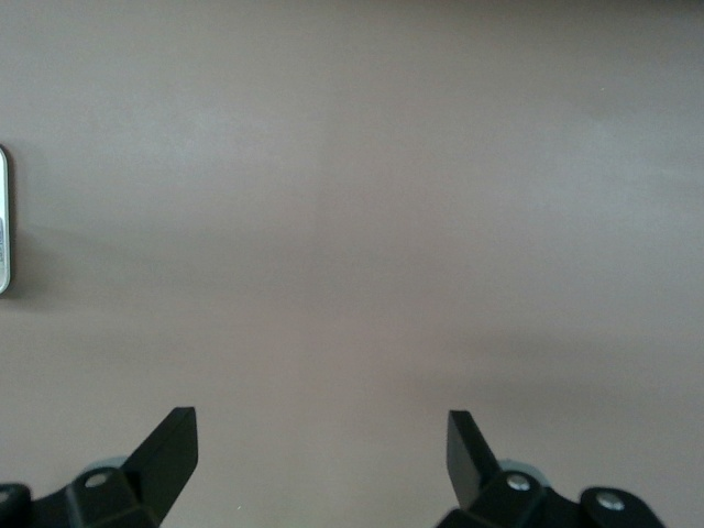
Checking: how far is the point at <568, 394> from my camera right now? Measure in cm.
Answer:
60.8 cm
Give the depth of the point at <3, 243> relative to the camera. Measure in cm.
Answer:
58.2 cm
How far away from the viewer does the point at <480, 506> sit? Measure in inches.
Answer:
3.9 in
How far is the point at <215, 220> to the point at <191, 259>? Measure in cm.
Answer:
6.4 cm
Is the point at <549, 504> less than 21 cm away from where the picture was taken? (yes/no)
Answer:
yes
